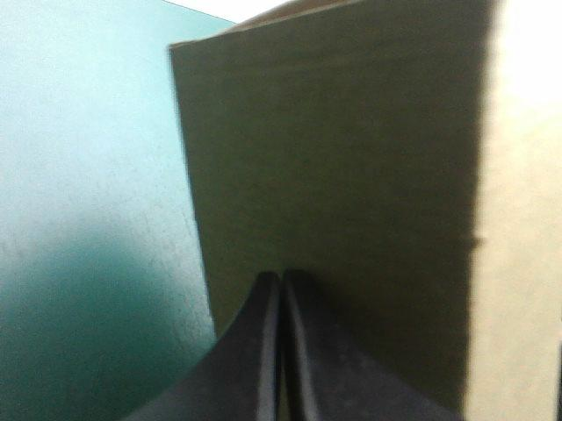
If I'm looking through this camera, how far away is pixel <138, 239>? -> Close to 39.6 cm.
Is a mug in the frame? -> no
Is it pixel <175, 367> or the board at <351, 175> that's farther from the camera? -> My answer is pixel <175, 367>.
